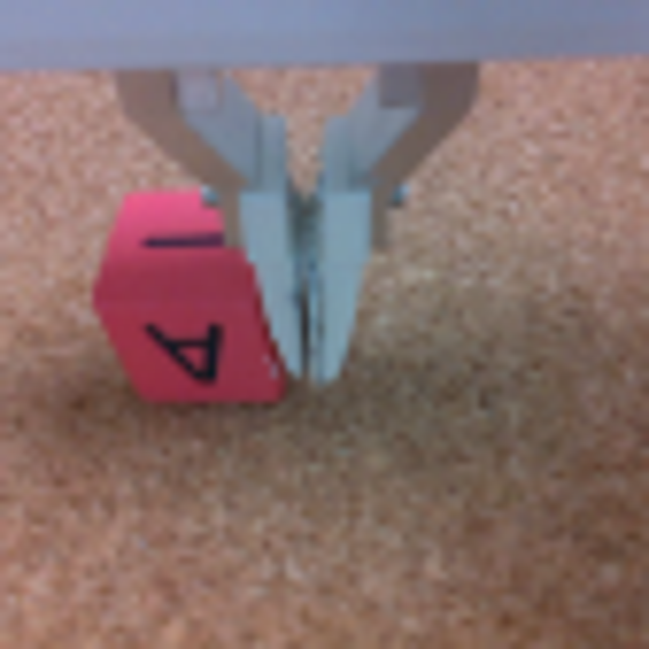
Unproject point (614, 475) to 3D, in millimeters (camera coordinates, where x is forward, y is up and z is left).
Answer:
(177, -32, -61)

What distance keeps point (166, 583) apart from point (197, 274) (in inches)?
2.44

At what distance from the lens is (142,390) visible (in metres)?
0.181

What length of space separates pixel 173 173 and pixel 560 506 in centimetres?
14.4

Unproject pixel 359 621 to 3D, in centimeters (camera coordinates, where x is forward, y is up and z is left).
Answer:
(15.7, -5.7, -0.5)

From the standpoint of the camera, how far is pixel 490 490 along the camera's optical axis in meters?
0.175

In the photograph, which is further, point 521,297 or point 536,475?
point 521,297

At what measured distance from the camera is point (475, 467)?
17.8 centimetres

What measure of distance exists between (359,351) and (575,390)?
0.169 feet

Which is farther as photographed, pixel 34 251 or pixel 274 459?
pixel 34 251

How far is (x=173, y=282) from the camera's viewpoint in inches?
6.14

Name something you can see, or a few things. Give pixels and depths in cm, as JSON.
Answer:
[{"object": "pink red block", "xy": [173, 305], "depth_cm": 15.6}]

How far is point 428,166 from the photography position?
0.794ft

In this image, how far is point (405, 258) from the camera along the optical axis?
0.716 feet

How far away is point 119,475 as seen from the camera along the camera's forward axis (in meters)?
0.178

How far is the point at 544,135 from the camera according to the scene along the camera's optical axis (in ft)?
0.819

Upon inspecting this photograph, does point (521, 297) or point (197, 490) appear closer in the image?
point (197, 490)

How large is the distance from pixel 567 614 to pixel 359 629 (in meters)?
0.040
